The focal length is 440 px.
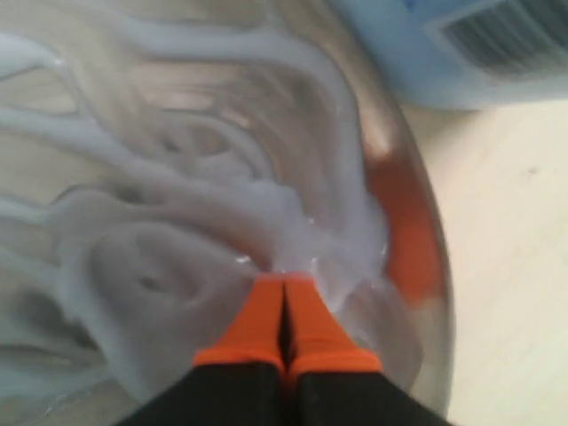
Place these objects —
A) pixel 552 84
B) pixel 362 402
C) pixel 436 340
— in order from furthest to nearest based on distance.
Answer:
pixel 436 340, pixel 552 84, pixel 362 402

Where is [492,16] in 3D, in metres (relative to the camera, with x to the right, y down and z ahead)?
(0.035, -0.029, 0.073)

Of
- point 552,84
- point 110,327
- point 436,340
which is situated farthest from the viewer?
point 436,340

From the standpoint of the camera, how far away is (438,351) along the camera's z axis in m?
0.138

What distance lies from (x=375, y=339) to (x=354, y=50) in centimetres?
8.2

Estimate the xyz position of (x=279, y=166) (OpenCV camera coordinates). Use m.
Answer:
(-0.001, -0.007, 0.118)

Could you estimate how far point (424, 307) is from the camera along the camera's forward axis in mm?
135

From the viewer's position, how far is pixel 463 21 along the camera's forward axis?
0.258ft

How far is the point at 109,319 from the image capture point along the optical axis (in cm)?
10.8

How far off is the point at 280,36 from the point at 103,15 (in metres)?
0.042

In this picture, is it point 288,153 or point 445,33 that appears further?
point 288,153

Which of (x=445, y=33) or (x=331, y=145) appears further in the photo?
(x=331, y=145)

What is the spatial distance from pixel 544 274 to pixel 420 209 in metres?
0.054

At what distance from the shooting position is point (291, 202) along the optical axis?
118 mm

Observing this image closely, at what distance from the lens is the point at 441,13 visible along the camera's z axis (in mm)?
81

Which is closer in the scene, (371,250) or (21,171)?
(21,171)

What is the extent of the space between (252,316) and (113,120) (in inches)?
2.21

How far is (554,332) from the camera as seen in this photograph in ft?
0.497

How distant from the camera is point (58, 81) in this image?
0.322ft

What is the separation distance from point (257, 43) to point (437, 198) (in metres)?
0.069

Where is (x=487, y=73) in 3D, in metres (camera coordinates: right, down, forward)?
(0.041, -0.024, 0.089)

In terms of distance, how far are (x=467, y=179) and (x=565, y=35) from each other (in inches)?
2.79

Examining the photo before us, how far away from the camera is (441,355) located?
0.138 meters
